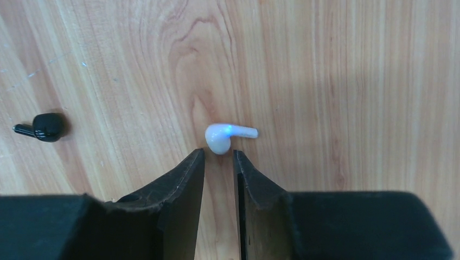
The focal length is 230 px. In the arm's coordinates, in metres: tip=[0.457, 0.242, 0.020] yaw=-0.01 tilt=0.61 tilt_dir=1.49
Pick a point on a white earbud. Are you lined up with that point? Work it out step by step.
White earbud: at (219, 131)
Spot straight below the gripper: (218, 155)
Error right in the picture ~ 0.002 m
Error up in the picture ~ 0.017 m
Picture right, in the arm's axes = (cos(yaw), sin(yaw)) = (cos(-0.01), sin(-0.01)) = (1.000, -0.010)
Picture up, in the arm's axes = (-sin(yaw), cos(yaw)) = (0.010, 1.000)
Move = error right * picture right + error up * picture up = 0.002 * (1.000, -0.010) + 0.017 * (0.010, 1.000) = (0.002, 0.017) m
Goal = tip + move = (0.457, 0.242) + (0.002, 0.017) = (0.459, 0.259) m
Length of the move = sqrt(0.002**2 + 0.017**2) = 0.017 m
Lined up (within 0.02 m)? 0.017 < 0.02, so yes
